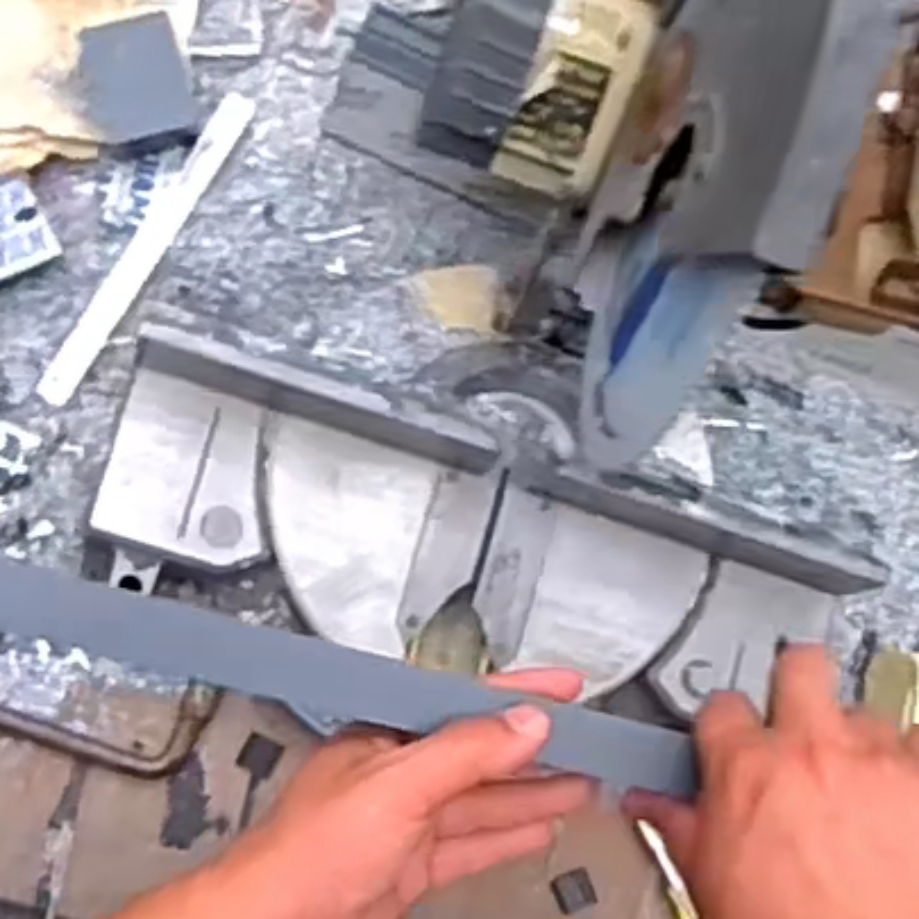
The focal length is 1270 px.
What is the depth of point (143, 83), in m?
0.840
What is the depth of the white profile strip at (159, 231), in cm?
84.1
